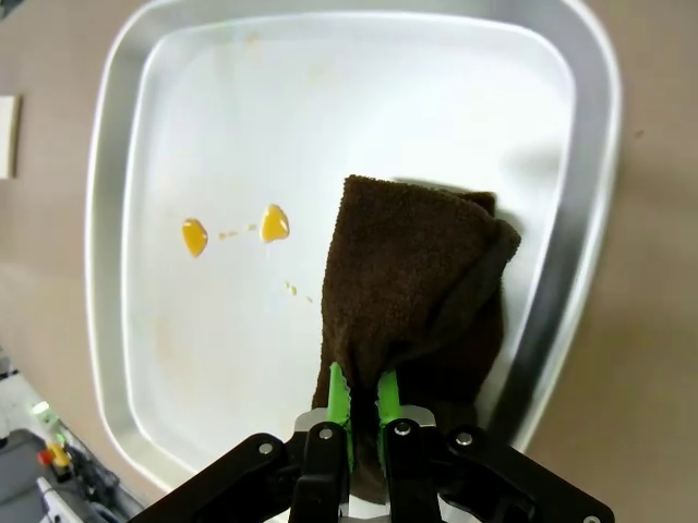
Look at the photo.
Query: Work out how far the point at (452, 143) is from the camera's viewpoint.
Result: 161 mm.
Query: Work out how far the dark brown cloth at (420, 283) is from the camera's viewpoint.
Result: 123 mm.
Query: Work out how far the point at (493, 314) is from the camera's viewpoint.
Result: 157 mm.
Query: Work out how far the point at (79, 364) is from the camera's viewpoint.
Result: 346 mm.
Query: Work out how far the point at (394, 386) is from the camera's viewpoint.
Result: 118 mm.
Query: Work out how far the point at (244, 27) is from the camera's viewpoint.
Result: 193 mm.
